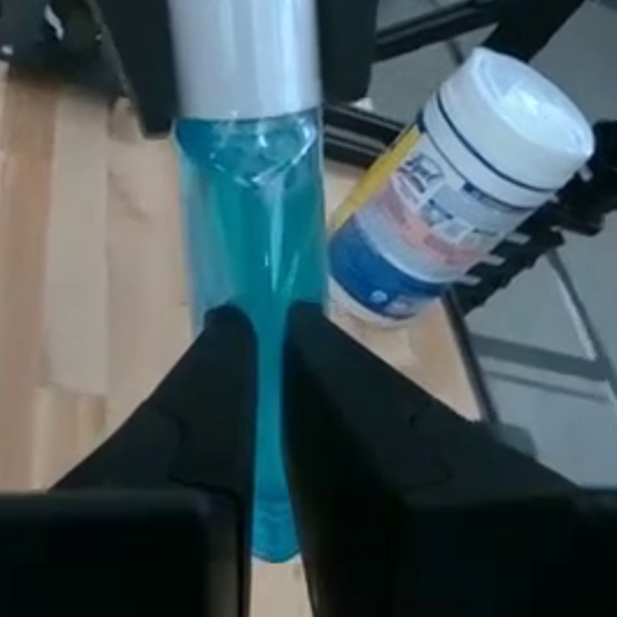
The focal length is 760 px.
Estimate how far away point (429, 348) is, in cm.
63.6
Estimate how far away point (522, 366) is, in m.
2.16
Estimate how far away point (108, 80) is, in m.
0.66
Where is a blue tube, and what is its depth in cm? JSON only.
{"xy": [250, 157], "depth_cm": 10.5}
